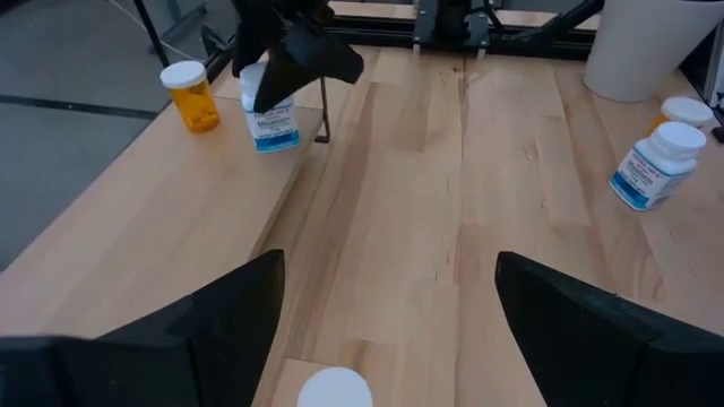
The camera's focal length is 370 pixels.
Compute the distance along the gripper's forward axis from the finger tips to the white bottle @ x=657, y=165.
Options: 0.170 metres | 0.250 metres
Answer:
0.250 metres
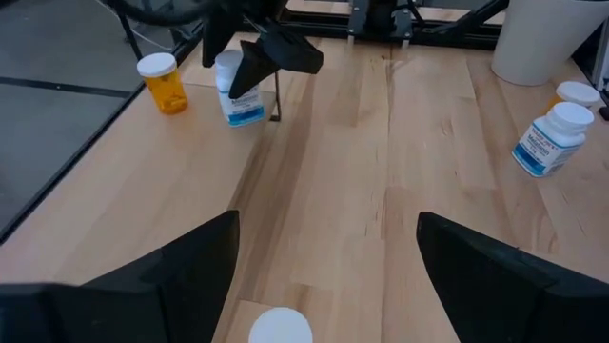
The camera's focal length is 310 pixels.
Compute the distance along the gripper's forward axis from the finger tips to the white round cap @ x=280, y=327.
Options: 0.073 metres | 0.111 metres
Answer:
0.073 metres
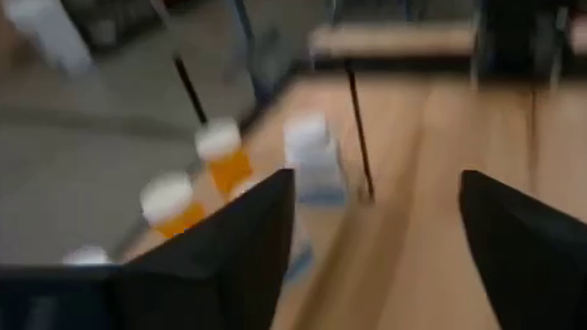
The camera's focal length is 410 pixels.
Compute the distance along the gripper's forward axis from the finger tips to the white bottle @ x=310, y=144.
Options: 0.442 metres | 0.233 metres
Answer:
0.233 metres
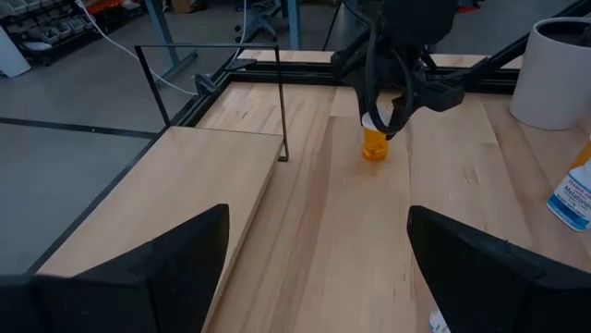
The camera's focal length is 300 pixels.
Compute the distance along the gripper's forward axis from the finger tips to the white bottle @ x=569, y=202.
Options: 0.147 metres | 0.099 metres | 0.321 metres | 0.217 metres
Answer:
0.217 metres
